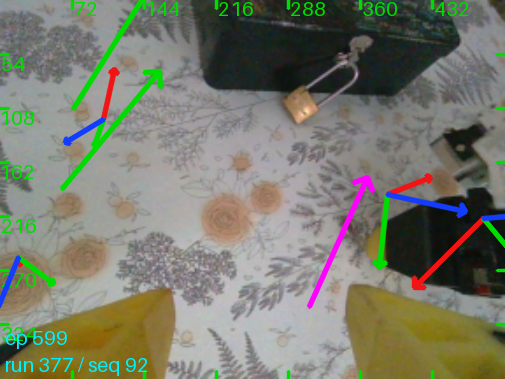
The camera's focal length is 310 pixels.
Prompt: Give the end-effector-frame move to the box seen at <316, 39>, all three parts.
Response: 4.7 centimeters right; 7.3 centimeters up; 20.9 centimeters forward

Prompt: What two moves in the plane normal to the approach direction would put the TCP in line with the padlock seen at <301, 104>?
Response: 4.1 centimeters right; 1.7 centimeters up

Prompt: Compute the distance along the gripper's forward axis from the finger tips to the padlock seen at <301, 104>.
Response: 22.9 centimeters

